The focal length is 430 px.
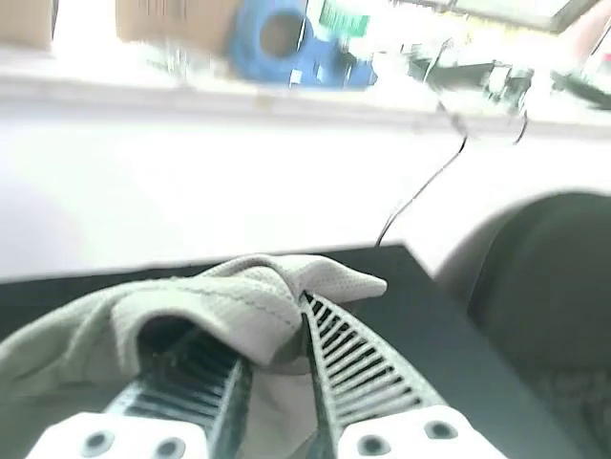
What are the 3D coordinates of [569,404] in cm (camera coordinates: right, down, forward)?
(38.3, 26.3, 64.8)

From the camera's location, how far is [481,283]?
2.447 ft

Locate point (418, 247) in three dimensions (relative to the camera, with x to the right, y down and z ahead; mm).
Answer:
(183, 30, 756)

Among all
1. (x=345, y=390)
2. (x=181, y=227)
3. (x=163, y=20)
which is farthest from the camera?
(x=181, y=227)

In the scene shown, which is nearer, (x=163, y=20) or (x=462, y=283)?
(x=163, y=20)

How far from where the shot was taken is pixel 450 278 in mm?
821

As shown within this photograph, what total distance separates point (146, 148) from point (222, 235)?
16.5 cm

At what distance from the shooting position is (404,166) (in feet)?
2.10

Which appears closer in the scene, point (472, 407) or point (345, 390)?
point (345, 390)

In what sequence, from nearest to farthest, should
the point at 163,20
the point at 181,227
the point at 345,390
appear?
the point at 345,390
the point at 163,20
the point at 181,227

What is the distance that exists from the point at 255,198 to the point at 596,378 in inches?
23.45

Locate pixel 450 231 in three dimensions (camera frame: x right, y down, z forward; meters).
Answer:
(0.237, 0.004, 0.753)

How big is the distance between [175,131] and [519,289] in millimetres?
575

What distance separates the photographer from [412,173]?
0.65m

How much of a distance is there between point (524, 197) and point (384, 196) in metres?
0.26

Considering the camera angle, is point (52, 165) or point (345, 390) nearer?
point (345, 390)

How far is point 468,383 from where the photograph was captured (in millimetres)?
541

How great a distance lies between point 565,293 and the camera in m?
0.69

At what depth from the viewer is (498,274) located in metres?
0.72

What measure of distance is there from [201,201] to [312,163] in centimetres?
15.9

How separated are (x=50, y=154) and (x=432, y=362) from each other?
52.7cm

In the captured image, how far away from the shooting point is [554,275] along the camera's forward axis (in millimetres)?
692

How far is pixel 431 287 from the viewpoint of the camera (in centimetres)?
67.9
